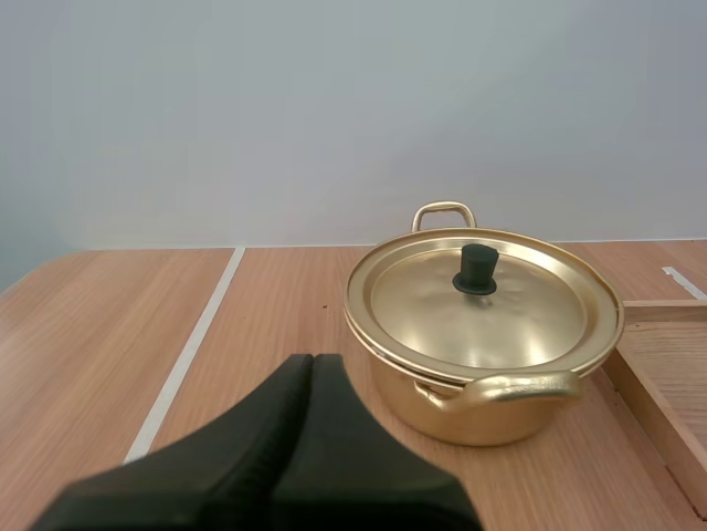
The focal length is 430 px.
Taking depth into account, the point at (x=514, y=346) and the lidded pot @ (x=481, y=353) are 0.02 m apart.
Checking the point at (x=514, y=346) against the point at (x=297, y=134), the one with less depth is the point at (x=514, y=346).
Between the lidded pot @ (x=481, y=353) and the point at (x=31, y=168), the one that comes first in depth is the lidded pot @ (x=481, y=353).
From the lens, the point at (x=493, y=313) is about 0.25 m away.
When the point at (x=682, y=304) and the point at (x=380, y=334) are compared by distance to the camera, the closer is the point at (x=380, y=334).
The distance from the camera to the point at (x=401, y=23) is 0.37 m.
